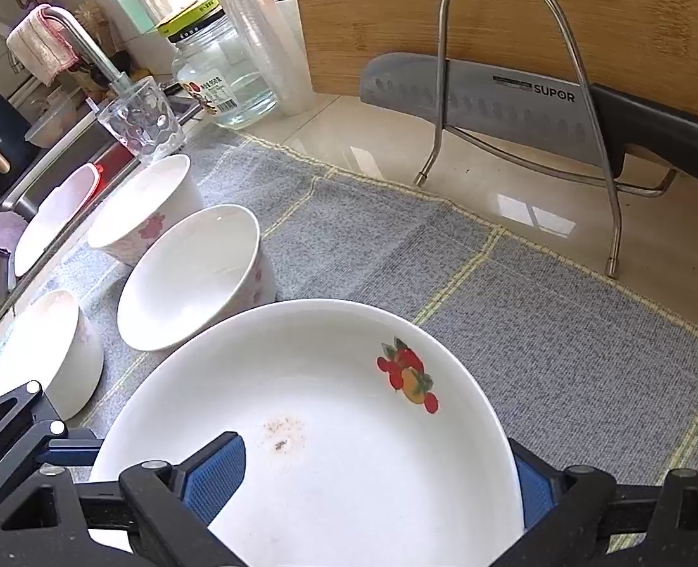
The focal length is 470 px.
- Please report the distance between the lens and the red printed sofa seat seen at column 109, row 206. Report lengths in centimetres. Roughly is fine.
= Red printed sofa seat not visible
